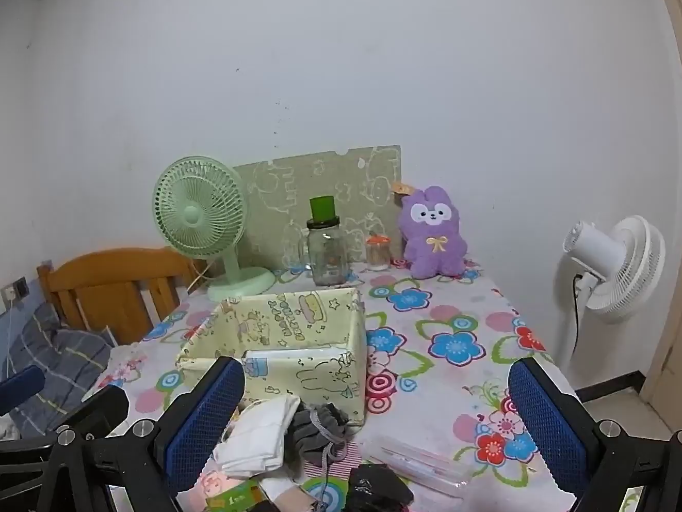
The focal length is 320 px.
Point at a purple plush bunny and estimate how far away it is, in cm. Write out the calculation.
Position in the image: (428, 221)
Edge pixels: (404, 237), (458, 229)
Apparent span = √((458 - 404)² + (237 - 229)²) = 55 px
Real span ≈ 12.0 cm
Distance = focal length · real span / apparent span = 320 · 12.0 / 55 = 69.8 cm
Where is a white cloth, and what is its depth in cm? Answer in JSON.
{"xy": [254, 449], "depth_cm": 21.7}
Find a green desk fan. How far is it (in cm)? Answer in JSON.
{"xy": [199, 204], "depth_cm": 52.9}
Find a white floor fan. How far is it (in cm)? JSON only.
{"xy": [623, 261], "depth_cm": 59.3}
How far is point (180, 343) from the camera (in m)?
0.487
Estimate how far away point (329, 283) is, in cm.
67.9
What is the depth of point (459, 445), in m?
0.271
